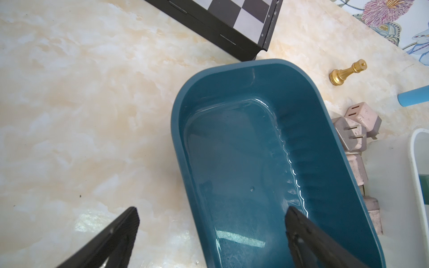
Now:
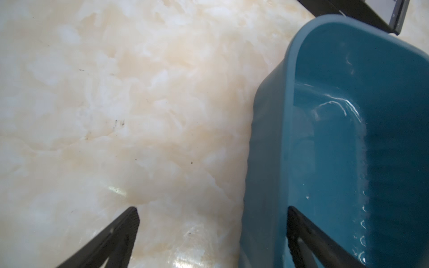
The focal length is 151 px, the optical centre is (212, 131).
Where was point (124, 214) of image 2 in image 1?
on the gripper
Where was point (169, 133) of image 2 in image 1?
[53, 173]
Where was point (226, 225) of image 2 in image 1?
hidden
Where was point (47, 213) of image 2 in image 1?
out of view
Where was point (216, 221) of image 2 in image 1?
hidden
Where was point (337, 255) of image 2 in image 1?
on the gripper
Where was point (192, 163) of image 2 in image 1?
[80, 196]
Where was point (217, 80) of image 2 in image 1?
[105, 112]
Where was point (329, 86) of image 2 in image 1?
[219, 101]
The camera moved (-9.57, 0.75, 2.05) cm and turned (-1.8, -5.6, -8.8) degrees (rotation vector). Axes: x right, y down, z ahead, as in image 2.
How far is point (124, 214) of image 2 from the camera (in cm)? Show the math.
Match in image 1: it moves with the camera, so can't triangulate
Estimated depth ≈ 8.5 cm
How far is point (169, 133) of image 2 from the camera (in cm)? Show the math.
Match in image 1: (53, 173)
Lens distortion: small
Without the rotation = (53, 173) rotated by (1.8, 5.6, 8.8) degrees = (78, 143)
Disparity in x = 78 - 169 = -91 px
Pixels from centre = 78 - 212 = -134 px
Depth = (focal length * move right - pixels from centre * move ahead) / disparity = (151 * (-9.57) - (-134) * 2.05) / (-91) = (-1445.07 - (-274.7)) / (-91) = -1170.37 / (-91) = 12.9 cm
